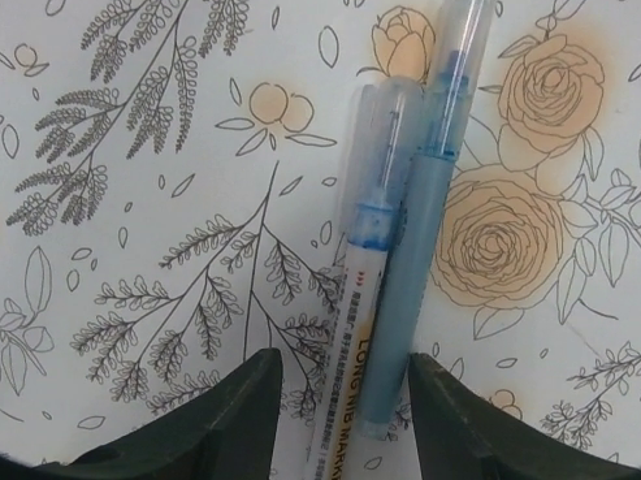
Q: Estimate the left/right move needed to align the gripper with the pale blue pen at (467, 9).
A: right 0.031 m
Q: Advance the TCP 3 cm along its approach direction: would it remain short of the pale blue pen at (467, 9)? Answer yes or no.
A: yes
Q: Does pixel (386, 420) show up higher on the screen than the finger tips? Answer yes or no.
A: no
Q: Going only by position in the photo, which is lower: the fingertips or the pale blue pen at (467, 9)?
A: the fingertips
